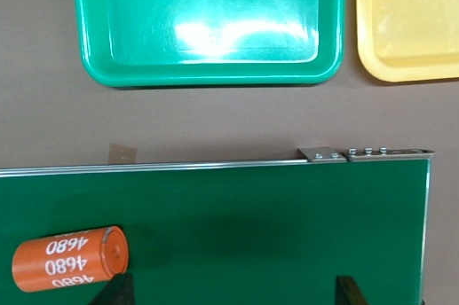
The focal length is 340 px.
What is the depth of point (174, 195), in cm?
30.7
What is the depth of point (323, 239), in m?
0.320
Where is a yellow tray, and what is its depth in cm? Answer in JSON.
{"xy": [447, 11], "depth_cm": 34.6}
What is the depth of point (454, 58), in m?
0.346
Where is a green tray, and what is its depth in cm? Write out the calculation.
Position in the image: (185, 14)
Opposite edges: (77, 16), (343, 16)
Apparent size = 343 - 77 = 266 px
True size ≈ 25.0 cm
Distance from the camera = focal length × true size / apparent size = 340 × 25.0 / 266 = 32.0 cm
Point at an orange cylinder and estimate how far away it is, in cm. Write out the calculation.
Position in the image: (87, 256)
Opposite edges: (65, 234), (74, 284)
Apparent size = √((74 - 65)² + (284 - 234)²) = 51 px
True size ≈ 4.3 cm
Distance from the camera = focal length × true size / apparent size = 340 × 4.3 / 51 = 28.7 cm
